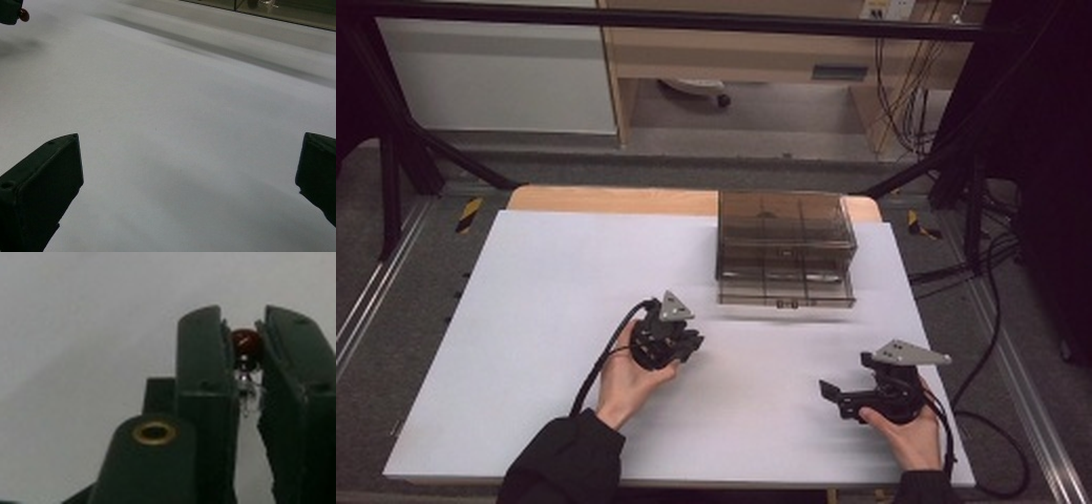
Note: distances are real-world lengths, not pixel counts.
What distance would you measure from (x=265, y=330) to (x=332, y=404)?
2.6cm

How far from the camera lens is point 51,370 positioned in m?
0.142

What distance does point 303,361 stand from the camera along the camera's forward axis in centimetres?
8.3

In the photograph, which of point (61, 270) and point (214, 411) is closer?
point (214, 411)

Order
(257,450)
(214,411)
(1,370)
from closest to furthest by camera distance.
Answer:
(214,411) < (257,450) < (1,370)

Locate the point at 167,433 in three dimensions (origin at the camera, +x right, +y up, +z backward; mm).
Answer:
(0, -7, -74)

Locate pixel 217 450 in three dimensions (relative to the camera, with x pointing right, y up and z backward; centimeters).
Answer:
(0.7, -1.1, -8.0)

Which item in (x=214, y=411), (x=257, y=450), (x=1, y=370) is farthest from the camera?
(x=1, y=370)

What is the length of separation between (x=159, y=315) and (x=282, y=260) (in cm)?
4.2

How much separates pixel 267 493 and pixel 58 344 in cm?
6.8

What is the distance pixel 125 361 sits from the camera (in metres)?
0.143

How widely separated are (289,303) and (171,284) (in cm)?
3.5

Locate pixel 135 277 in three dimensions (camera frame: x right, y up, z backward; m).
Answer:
(-0.010, 0.030, -0.153)

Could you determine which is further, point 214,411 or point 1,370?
point 1,370

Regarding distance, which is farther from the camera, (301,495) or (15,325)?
(15,325)

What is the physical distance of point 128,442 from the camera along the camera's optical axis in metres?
0.072

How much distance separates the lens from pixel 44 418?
13.8cm

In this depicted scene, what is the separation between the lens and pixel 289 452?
0.268 ft

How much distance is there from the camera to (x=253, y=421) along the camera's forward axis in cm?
12.1

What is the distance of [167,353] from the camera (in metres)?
0.144

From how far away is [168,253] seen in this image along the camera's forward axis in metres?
0.156
